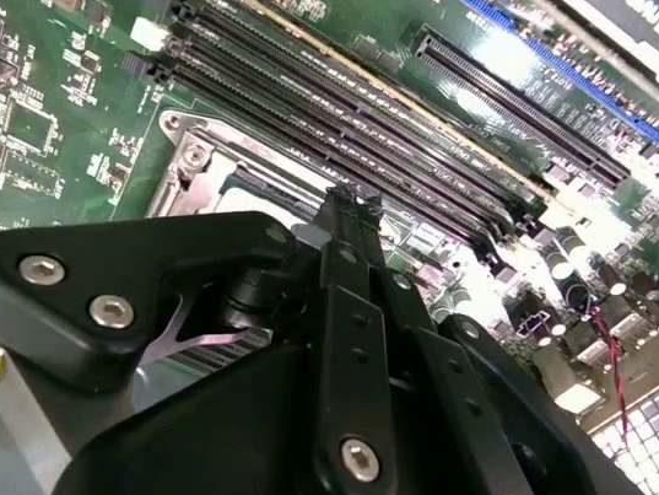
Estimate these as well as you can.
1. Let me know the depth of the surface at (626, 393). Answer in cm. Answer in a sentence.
Along the camera's viewing axis, the surface at (626, 393) is 20.4 cm out.
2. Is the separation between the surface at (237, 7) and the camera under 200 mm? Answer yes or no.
Yes.
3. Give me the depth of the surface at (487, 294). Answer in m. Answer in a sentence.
From the viewpoint of this photo, the surface at (487, 294) is 0.215 m away.
